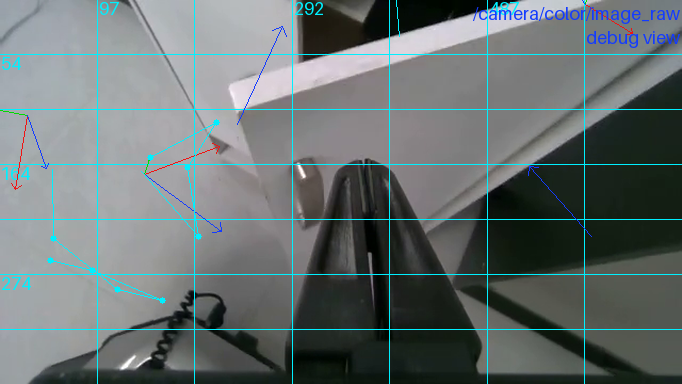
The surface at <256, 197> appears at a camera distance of 99.7 cm.
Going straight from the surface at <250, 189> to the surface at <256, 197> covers 2.9 cm.
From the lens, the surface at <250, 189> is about 99.9 cm away.
